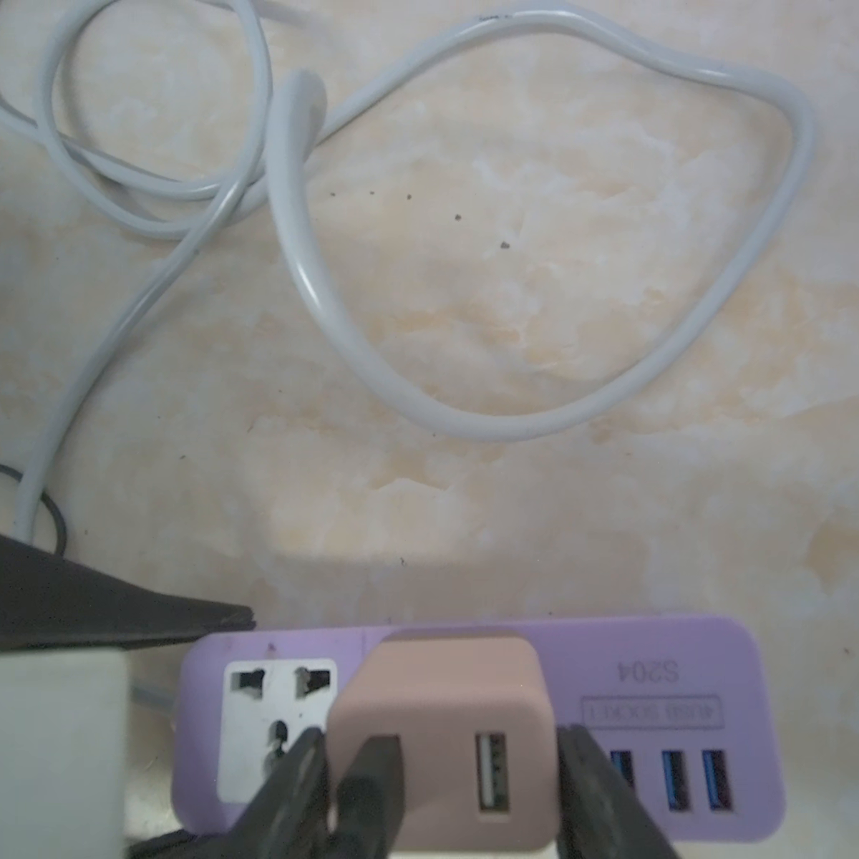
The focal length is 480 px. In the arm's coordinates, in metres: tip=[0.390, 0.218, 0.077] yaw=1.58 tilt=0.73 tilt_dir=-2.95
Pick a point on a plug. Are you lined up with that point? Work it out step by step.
Plug: at (455, 685)
Where the gripper would land if it went straight down: (446, 724)
Offset right in the picture: about 0.003 m
Offset up in the picture: about 0.009 m
Picture right, in the arm's axes = (cos(yaw), sin(yaw)) = (cos(1.58), sin(1.58)) = (-0.009, 1.000)
Picture up, in the arm's axes = (-sin(yaw), cos(yaw)) = (-1.000, -0.009)
Move = offset right * picture right + offset up * picture up = 0.003 * (-0.009, 1.000) + 0.009 * (-1.000, -0.009) = (-0.009, 0.003) m
Goal = tip + move = (0.390, 0.218) + (-0.009, 0.003) = (0.381, 0.221) m
Distance to move = sqrt((-0.009)^2 + 0.003^2) = 0.009 m
Lined up (within 0.02 m)? 0.009 < 0.02, so yes
